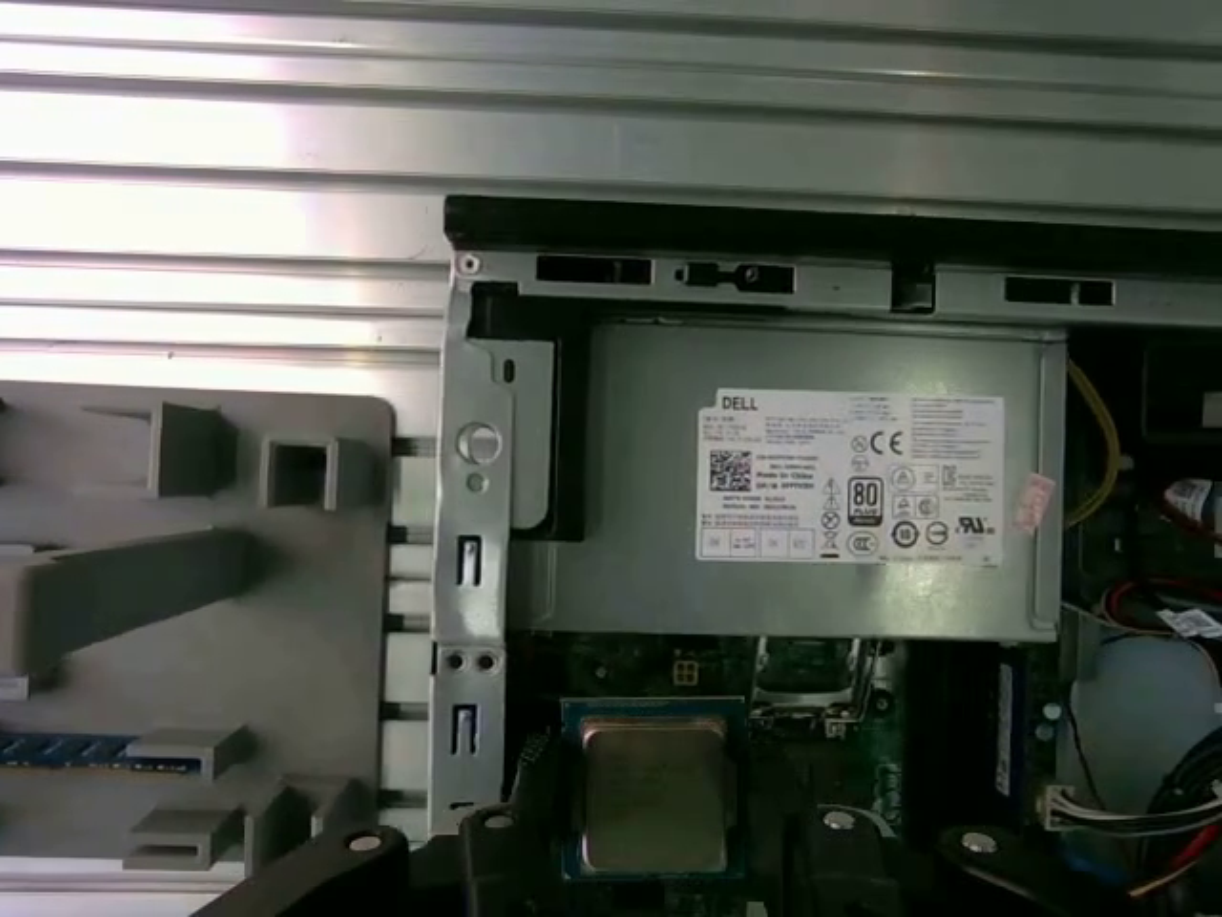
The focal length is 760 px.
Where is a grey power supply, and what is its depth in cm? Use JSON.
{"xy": [820, 480], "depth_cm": 18.7}
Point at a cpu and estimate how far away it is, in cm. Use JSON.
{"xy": [653, 793], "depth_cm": 15.0}
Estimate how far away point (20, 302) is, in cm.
33.5
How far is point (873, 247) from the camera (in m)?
0.18
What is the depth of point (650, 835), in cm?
15.0
